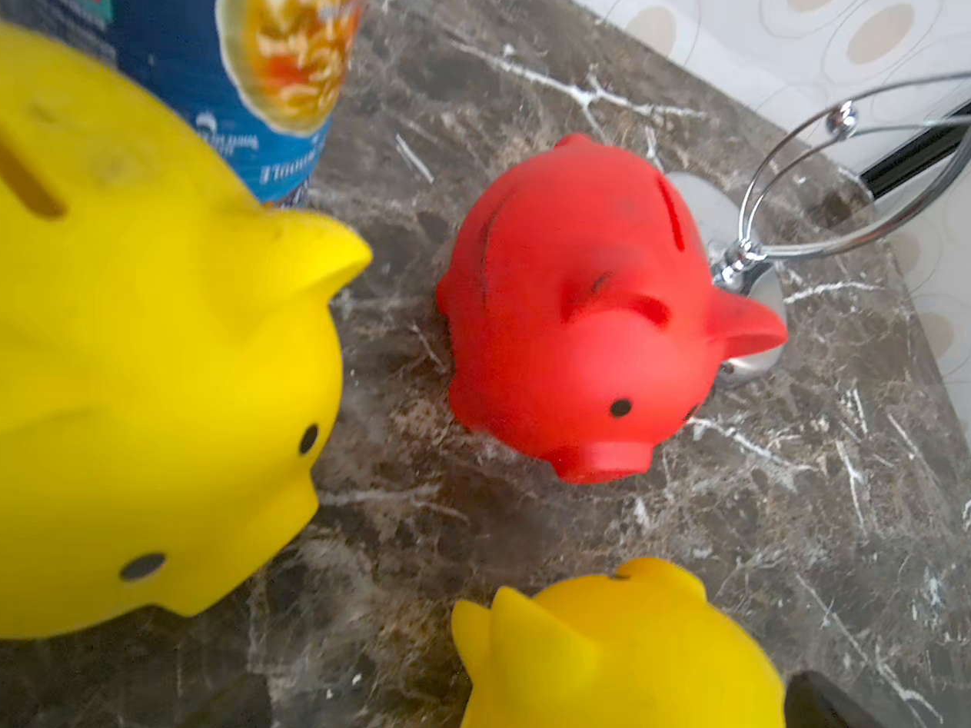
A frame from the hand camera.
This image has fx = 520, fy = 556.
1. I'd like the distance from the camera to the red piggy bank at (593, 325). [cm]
16 centimeters
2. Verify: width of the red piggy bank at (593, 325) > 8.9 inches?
no
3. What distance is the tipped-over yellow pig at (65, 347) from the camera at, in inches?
3 inches
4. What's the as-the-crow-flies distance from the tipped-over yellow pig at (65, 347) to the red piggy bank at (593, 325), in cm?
12 centimeters
